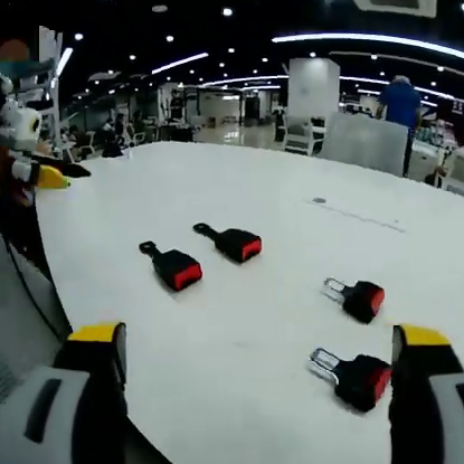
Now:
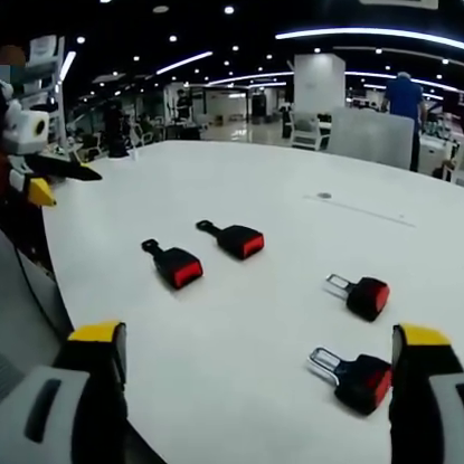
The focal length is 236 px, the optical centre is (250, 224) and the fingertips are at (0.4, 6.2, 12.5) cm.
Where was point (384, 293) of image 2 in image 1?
[379, 297]
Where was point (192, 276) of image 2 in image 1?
[192, 278]
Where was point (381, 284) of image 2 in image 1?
[377, 288]
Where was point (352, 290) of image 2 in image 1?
[349, 293]
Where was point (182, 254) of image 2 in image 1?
[181, 256]
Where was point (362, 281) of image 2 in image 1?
[358, 284]
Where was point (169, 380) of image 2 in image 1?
[167, 383]
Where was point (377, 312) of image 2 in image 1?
[373, 315]
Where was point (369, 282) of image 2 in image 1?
[365, 286]
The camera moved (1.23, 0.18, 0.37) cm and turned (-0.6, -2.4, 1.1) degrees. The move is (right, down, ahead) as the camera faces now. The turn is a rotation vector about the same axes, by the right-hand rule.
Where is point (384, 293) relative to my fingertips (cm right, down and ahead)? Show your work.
Same point in image 1: (379, 297)
Lens distortion: too large to triangulate
Depth ≈ 24.9 cm
Right of the camera ≈ 16.5 cm
Down from the camera ≈ 8.5 cm
From the fingertips = (right, down, depth) − fingertips = (16.5, 8.5, 24.9) − (0.4, 6.2, 12.5) = (16.1, 2.3, 12.4) cm
Would closing now pinch that exact spot? no
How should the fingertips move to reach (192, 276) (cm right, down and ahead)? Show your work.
Same point in image 1: (192, 278)
Lens distortion: too large to triangulate
Depth ≈ 31.9 cm
Right of the camera ≈ -8.1 cm
Down from the camera ≈ 7.3 cm
From the fingertips = (right, down, depth) − fingertips = (-8.1, 7.3, 31.9) − (0.4, 6.2, 12.5) = (-8.5, 1.1, 19.4) cm
Would closing now pinch that exact spot? no
